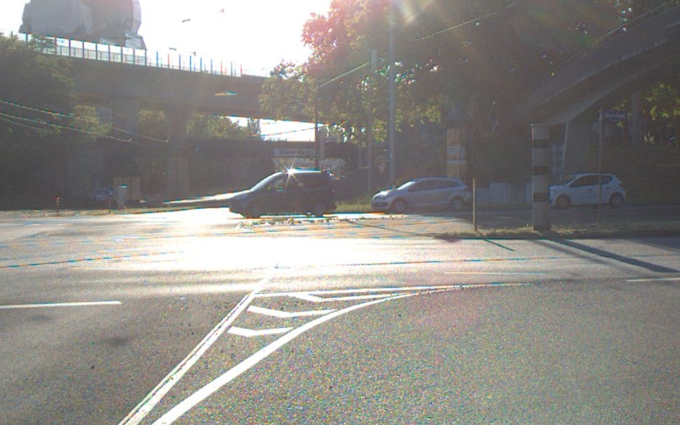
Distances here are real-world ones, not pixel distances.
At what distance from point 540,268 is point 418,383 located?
991 centimetres

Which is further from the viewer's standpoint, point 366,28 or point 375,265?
point 366,28

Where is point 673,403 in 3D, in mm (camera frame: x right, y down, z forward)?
(2287, 1255, 7618)

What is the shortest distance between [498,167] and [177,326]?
58.4 m

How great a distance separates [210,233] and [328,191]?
53.1 feet

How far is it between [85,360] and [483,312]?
4.70 meters

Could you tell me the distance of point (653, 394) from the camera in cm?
789

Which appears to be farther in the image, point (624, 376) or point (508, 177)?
point (508, 177)

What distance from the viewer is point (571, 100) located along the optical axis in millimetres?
62977

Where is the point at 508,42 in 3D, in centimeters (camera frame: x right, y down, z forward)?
(1093, -1050, 7186)

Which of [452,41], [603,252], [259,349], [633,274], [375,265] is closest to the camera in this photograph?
[259,349]

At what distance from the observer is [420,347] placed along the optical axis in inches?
394

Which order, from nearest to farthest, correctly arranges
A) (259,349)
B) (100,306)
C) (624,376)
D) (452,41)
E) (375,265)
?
(624,376)
(259,349)
(100,306)
(375,265)
(452,41)

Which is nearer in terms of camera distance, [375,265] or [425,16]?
[375,265]

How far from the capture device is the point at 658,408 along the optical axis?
7397mm

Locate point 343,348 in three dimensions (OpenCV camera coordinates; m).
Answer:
(0.04, 1.13, 9.87)

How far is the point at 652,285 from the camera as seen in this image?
50.6ft

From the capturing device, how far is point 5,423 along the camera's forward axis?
7184 millimetres

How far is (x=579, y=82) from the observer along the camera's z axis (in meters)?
56.6

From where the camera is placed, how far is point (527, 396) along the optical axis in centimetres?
778

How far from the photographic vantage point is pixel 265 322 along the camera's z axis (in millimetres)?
11766

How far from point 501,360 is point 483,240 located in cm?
1548

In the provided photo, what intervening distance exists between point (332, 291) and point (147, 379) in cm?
619
